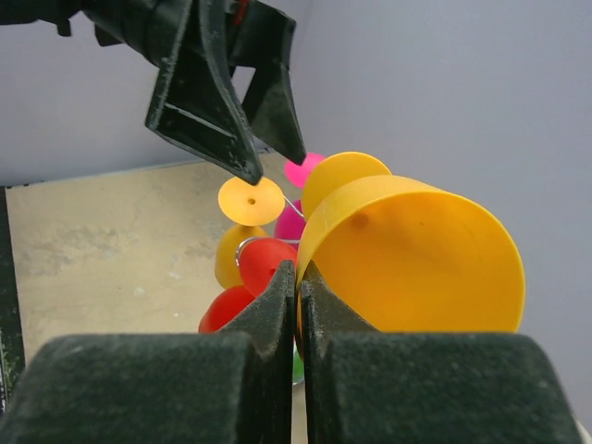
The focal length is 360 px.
Which is closest to the camera between point (139, 200) and point (41, 41)?
Point (41, 41)
i need the depth for point (276, 43)
A rough figure will do.
30 centimeters
Distance, point (276, 43) to point (41, 41)? A rough figure will do.
59 centimeters
Is point (221, 317) at a shallower depth than point (564, 51)? Answer yes or no.
Yes
Please tell me the depth of point (559, 36) as seen from the camera. A rough figure will do.
51 centimeters
Estimate depth: point (377, 244). A rough figure will do.
19 centimeters
